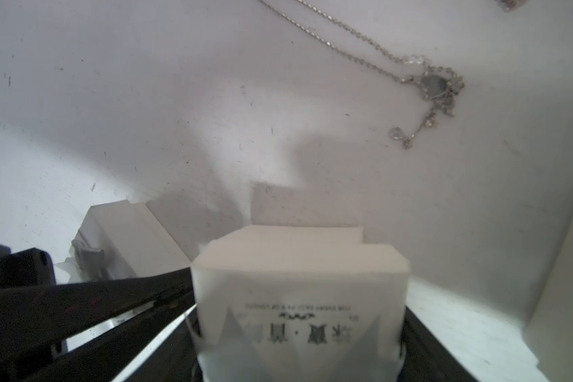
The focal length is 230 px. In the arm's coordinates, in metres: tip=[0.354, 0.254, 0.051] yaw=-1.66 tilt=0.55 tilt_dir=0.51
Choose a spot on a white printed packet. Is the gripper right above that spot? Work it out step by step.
White printed packet: at (299, 278)
Where the gripper would land: (302, 307)
Offset right in the image ≈ 0.006 m
Offset up in the image ≈ 0.022 m
Image right, in the arm's axes = (cos(yaw), sin(yaw)) = (cos(-1.66), sin(-1.66)) = (-0.089, -0.996)
Image up, in the arm's axes = (-sin(yaw), cos(yaw)) = (0.996, -0.089)
Move = offset right × image right + offset up × image up = 0.006 × (-0.089, -0.996) + 0.022 × (0.996, -0.089) = (0.021, -0.008) m
Goal = tip + move = (0.354, 0.254) + (0.021, -0.008) = (0.375, 0.246) m
Distance to move = √(0.021² + (-0.008)²) = 0.022 m
Lined up (within 0.02 m)? 0.022 ≥ 0.02, so no
